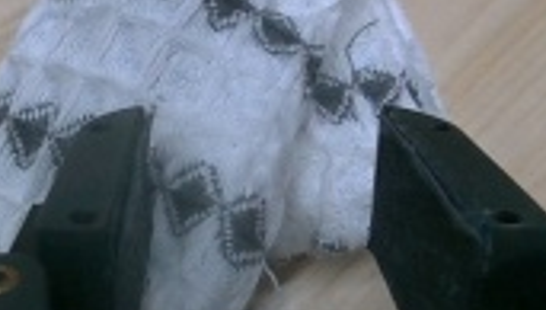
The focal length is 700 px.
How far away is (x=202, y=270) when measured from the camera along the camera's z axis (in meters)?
0.10

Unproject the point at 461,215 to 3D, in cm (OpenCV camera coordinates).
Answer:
(1.9, 0.6, 7.6)

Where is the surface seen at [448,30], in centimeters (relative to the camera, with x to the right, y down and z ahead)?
(4.0, -2.9, 16.4)

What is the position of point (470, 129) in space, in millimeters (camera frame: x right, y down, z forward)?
(41, -6, 152)

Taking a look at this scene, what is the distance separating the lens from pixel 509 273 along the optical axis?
0.237ft

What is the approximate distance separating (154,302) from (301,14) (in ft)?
0.19

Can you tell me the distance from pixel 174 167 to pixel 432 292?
0.127ft

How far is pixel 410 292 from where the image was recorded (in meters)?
0.09

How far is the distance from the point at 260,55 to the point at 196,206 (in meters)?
0.03

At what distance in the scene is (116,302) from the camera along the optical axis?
2.79 inches

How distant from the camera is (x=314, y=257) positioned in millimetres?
121

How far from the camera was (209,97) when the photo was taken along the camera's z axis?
0.11 metres

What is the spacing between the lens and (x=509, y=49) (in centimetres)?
16.5

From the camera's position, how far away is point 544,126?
0.16 metres

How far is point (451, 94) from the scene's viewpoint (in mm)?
156

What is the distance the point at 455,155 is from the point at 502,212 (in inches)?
0.52
